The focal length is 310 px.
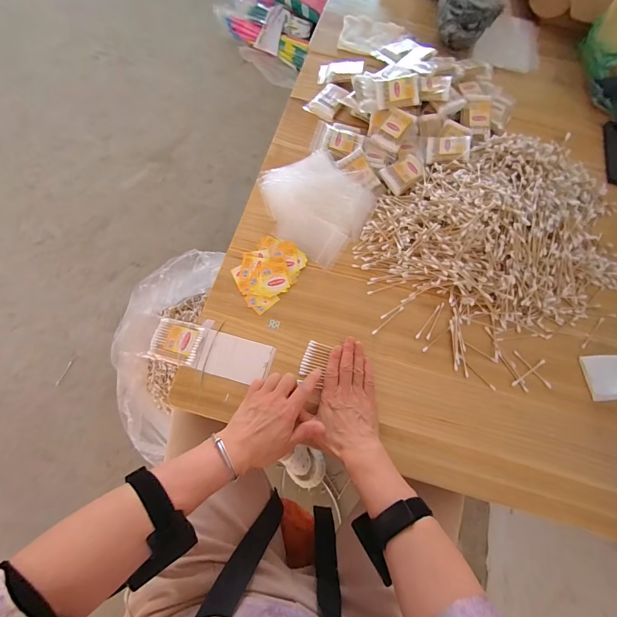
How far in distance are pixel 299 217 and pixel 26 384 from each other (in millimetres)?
1086

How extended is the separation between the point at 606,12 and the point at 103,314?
1.499m

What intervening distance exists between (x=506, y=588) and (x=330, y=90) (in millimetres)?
1108

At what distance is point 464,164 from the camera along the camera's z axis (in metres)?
0.533

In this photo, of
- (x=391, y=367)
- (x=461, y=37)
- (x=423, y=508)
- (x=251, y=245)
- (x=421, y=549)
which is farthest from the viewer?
(x=461, y=37)

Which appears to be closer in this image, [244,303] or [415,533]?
[415,533]

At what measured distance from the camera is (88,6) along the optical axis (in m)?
1.372

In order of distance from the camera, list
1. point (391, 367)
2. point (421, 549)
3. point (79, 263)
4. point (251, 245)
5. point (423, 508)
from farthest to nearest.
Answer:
point (79, 263) > point (251, 245) > point (391, 367) > point (423, 508) > point (421, 549)

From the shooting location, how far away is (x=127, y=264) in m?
1.079

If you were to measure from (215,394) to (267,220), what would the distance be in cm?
29.1

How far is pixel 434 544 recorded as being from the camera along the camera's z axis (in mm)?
297

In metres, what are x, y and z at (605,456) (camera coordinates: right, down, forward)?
(0.410, 0.203, 0.428)

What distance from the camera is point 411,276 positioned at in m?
0.511

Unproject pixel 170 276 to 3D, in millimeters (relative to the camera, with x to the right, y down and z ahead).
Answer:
(-355, -81, 796)

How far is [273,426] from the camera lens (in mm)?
380

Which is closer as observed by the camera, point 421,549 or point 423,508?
point 421,549

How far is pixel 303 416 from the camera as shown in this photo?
423 millimetres

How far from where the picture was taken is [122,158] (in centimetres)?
119.6

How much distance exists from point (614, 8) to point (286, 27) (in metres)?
1.149

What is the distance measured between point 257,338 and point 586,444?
48.9 cm

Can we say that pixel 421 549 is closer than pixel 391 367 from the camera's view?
Yes

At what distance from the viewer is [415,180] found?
547 mm

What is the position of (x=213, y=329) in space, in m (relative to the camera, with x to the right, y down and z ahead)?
(-0.144, 0.032, 0.470)
